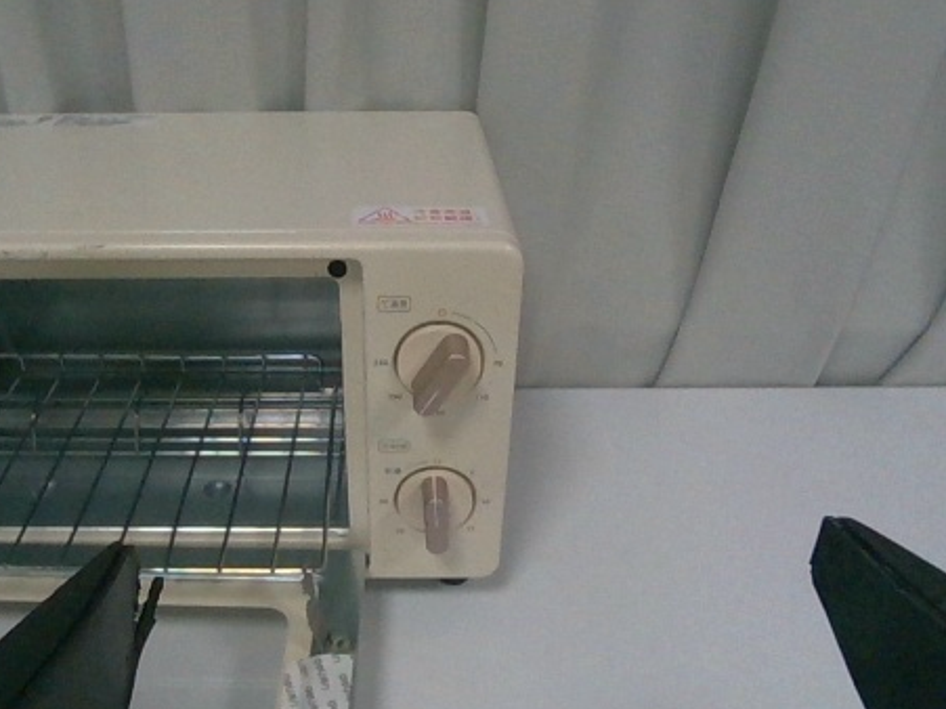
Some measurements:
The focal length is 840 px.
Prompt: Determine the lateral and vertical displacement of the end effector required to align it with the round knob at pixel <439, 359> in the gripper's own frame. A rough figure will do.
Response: Right: 2 cm, down: 10 cm

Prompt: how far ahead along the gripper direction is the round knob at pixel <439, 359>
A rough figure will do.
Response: About 22 cm

